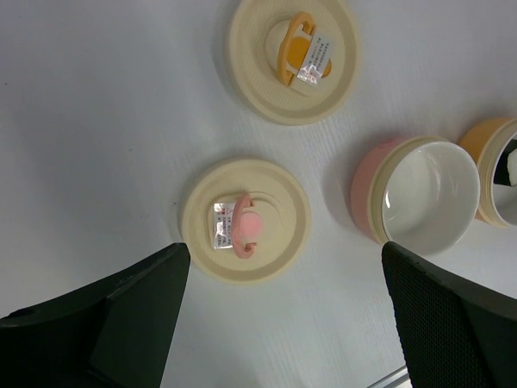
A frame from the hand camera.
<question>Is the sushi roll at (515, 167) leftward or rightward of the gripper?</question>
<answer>To center on the sushi roll at (515, 167), the arm must translate right.</answer>
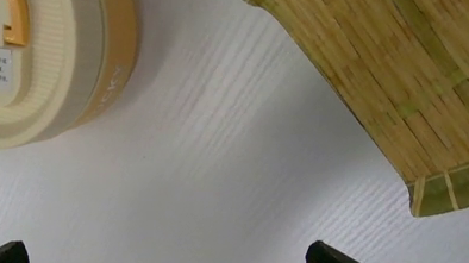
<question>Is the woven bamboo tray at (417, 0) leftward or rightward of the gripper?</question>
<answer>To center on the woven bamboo tray at (417, 0), the arm must translate right.</answer>
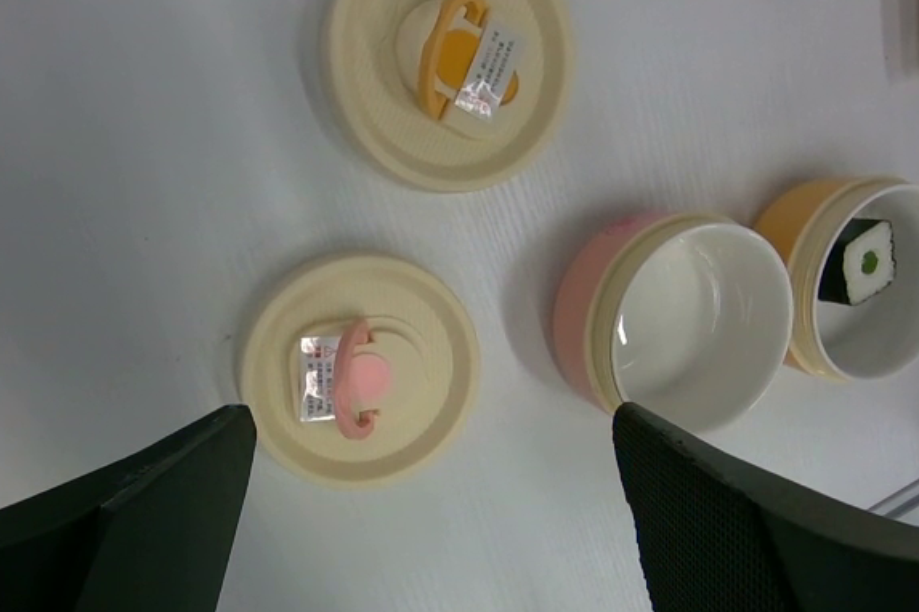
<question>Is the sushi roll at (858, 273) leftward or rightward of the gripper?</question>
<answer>To center on the sushi roll at (858, 273), the arm must translate right.</answer>
